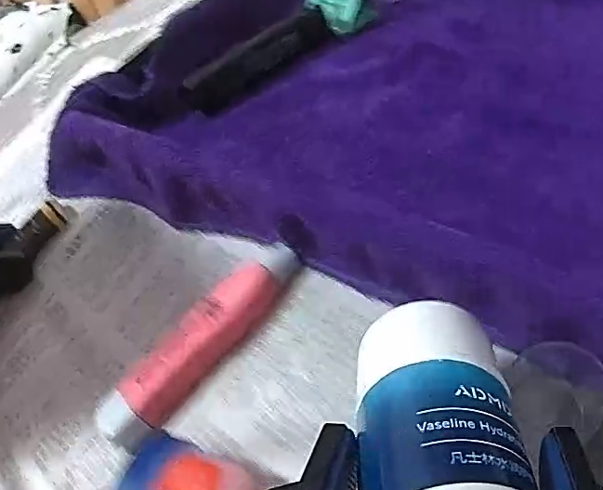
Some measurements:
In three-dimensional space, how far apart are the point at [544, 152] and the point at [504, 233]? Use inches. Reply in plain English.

As the crow flies, the point at [544, 152] to the point at [504, 233] is 1.6 in.

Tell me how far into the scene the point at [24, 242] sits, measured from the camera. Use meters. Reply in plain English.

Seen from the camera, the point at [24, 242] lies at a depth of 0.264 m.

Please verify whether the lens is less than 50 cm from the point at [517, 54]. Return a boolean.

true

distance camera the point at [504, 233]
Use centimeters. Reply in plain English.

Looking through the camera, the point at [504, 233] is about 17.6 cm away.

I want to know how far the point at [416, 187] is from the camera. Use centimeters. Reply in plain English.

From where the picture was taken, the point at [416, 187] is about 20.1 cm away.

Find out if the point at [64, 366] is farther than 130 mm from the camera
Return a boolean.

true

